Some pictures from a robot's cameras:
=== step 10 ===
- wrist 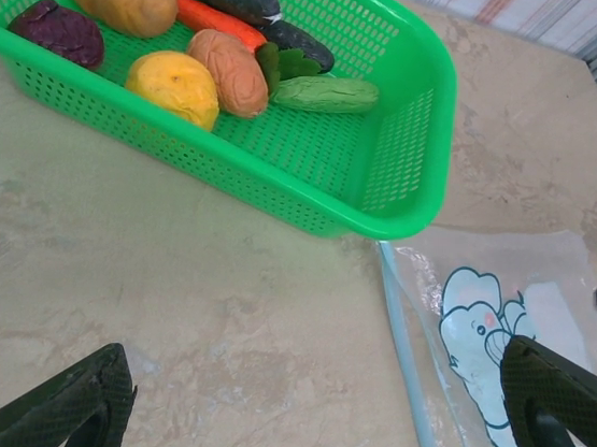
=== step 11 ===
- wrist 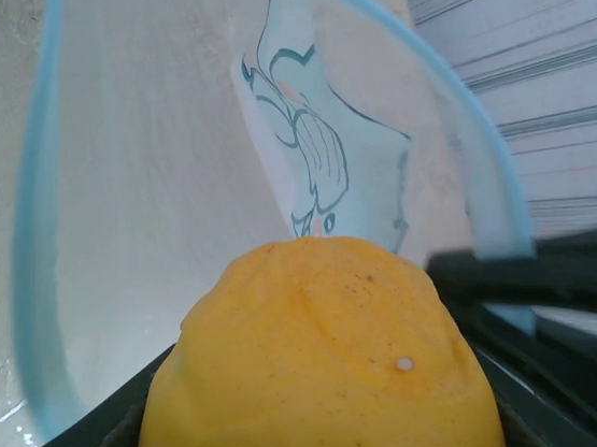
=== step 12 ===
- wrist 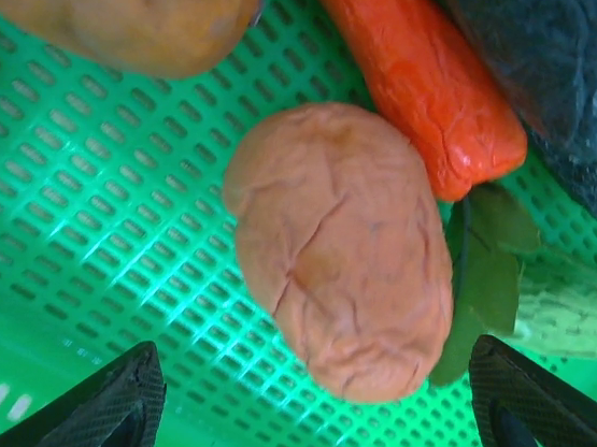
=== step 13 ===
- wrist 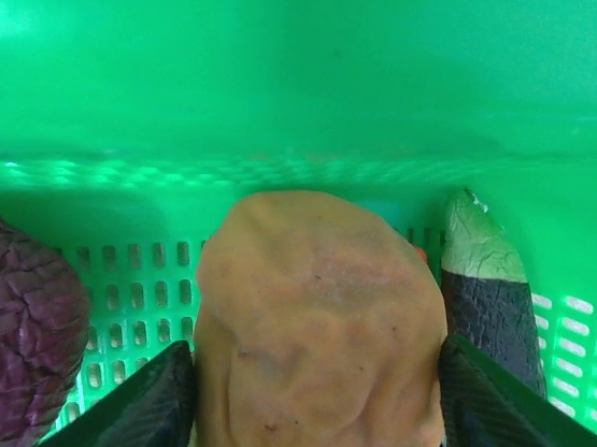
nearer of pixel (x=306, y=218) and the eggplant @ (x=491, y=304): Pixel (x=306, y=218)
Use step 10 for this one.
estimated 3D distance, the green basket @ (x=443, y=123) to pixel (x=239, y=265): 8.4 in
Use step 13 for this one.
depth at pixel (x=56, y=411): 3.7 in
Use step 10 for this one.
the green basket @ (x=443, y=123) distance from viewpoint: 14.3 in
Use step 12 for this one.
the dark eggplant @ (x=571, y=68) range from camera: 3.3 in
